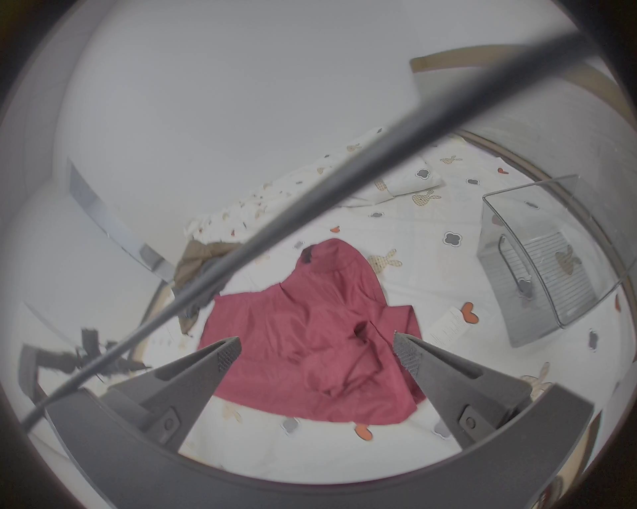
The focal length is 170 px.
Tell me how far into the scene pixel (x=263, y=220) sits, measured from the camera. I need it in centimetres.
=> 78.1 centimetres
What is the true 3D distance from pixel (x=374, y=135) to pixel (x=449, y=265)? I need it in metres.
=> 0.849 metres
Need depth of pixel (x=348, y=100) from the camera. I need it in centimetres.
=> 77.2 centimetres
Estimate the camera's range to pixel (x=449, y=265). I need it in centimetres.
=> 31.5 centimetres
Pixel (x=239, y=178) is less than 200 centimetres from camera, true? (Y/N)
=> Y
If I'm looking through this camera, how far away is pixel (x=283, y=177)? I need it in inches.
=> 40.9 inches
